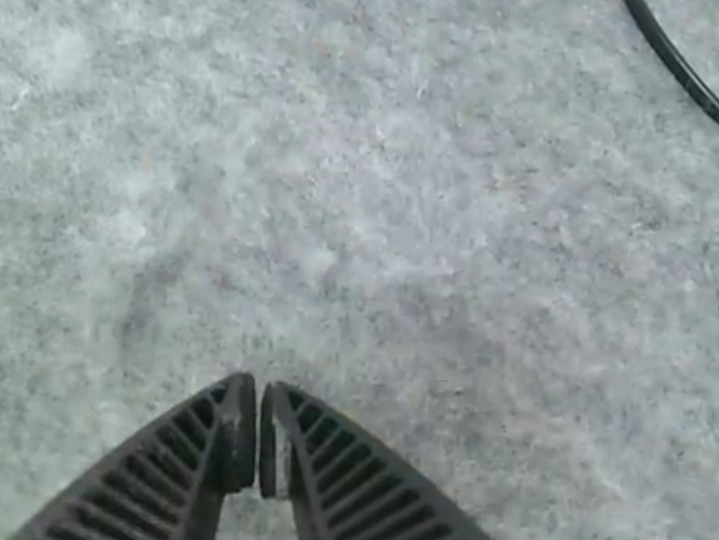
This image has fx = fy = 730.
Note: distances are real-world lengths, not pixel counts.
The direct distance between the spot at (105, 232) and the spot at (548, 271) works out to 10.6 centimetres.
The range from the camera to the spot at (250, 216) is 16.3 centimetres.
From the spot at (431, 57) to the spot at (602, 325) it is 8.4 centimetres.
The spot at (548, 271) lies at roughly 18.6 centimetres from the camera.
